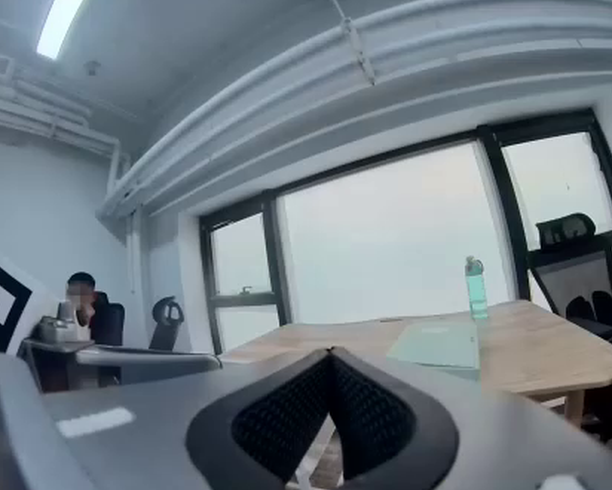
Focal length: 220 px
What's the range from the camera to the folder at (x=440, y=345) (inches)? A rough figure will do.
About 21 in from the camera.
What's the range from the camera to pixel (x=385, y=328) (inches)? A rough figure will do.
About 38 in from the camera.
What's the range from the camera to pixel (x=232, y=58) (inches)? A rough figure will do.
About 66 in from the camera.
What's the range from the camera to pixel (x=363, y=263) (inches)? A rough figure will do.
About 60 in from the camera.
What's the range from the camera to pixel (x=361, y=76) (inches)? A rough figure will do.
About 37 in from the camera.
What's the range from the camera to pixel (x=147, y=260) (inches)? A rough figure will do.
About 90 in from the camera.
